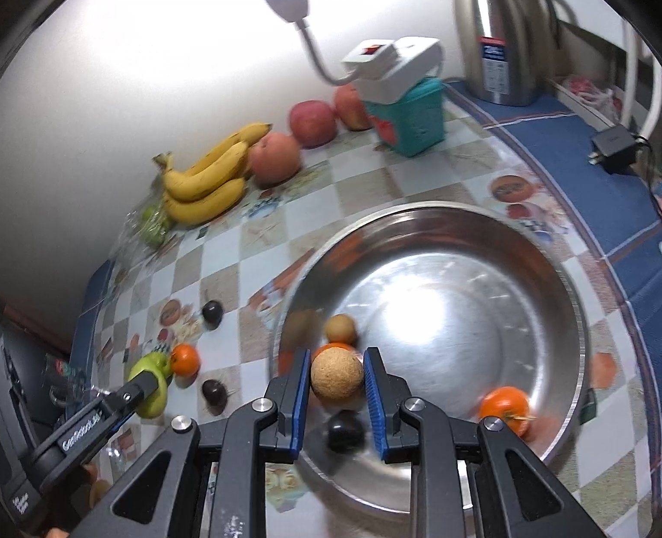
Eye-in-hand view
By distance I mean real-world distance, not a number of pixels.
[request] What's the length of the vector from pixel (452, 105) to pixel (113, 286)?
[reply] 75 cm
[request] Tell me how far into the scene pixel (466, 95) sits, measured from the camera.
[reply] 33 cm
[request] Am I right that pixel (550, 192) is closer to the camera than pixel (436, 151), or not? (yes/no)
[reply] Yes
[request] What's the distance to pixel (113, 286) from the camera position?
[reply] 46 cm
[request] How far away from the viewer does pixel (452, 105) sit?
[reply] 32 cm
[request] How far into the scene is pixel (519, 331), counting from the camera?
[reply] 16 cm
